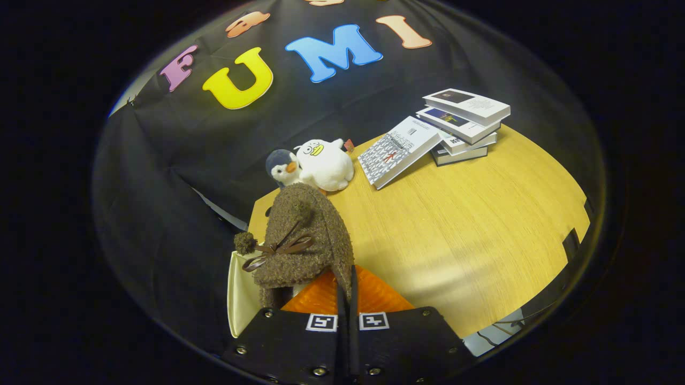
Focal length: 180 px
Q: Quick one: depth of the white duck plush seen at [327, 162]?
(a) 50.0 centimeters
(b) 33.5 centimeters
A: a
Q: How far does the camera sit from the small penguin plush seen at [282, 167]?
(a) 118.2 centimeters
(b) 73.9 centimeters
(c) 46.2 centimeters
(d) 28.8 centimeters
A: c
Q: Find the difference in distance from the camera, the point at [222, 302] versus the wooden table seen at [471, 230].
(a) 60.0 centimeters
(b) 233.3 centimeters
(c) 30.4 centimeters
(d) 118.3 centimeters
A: c
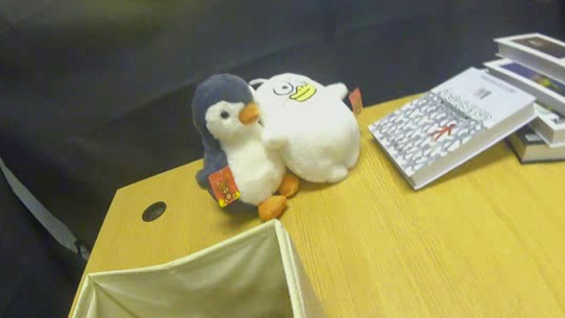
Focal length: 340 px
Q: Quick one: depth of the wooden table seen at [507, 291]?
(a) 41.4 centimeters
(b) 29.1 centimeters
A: b
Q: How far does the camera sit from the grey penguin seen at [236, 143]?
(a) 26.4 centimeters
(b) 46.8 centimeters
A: b
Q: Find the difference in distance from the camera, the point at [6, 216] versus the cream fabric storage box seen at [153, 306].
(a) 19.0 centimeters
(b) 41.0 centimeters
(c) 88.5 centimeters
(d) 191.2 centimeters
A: b
